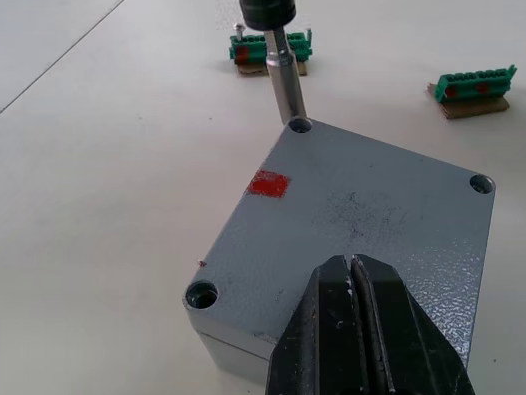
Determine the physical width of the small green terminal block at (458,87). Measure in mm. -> I'd say 15 mm.
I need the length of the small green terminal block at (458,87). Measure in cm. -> Probably 4.4 cm.
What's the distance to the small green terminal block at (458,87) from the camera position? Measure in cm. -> Roughly 23.2 cm from the viewpoint.
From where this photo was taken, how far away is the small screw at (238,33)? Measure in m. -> It's roughly 0.245 m from the lens.
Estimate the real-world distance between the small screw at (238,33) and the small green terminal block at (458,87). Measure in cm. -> Looks like 14.0 cm.
